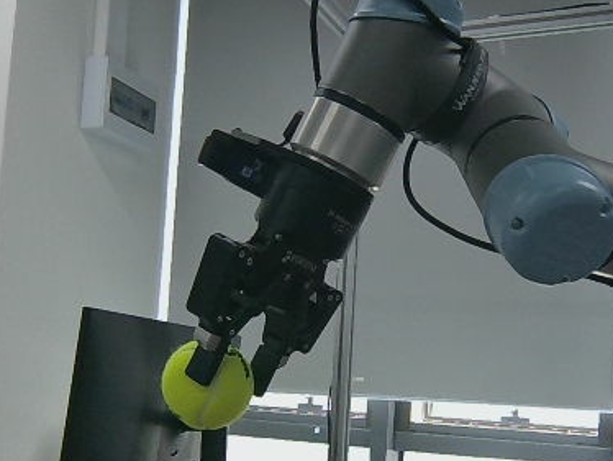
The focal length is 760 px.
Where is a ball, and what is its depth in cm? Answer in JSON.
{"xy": [213, 406], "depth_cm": 55.6}
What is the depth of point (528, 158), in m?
0.494
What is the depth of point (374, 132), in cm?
53.6
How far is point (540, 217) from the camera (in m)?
0.471
